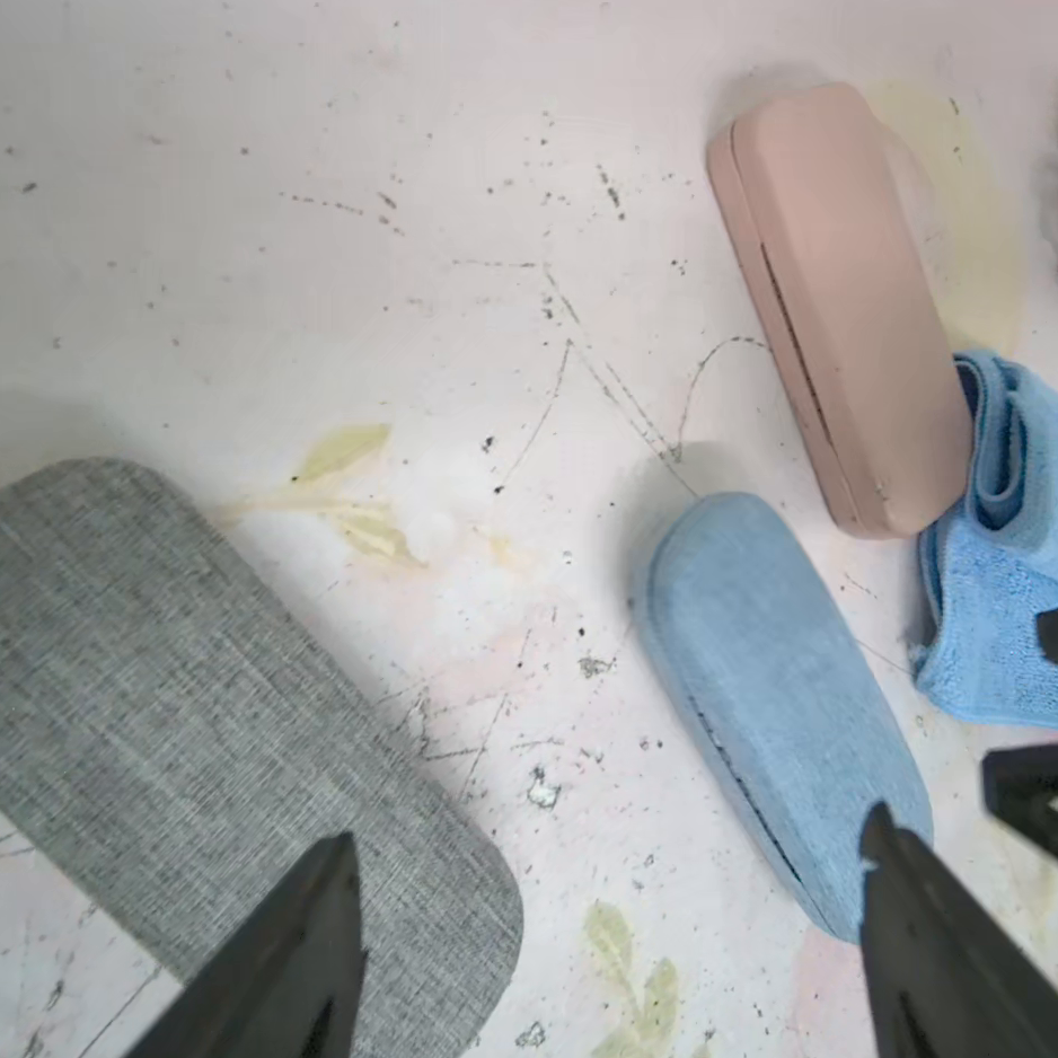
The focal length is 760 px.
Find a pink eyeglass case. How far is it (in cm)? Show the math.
Position in the image: (800, 173)
Edges: (778, 100), (915, 532)
Span in the image = sqrt((915 - 778)^2 + (532 - 100)^2) = 453 px
Physical span ≈ 16.1 cm
Distance = focal length * physical span / span in the image = 760 * 16.1 / 453 = 27.0 cm
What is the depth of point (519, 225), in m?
0.250
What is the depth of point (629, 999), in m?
0.243
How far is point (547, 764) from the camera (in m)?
0.236
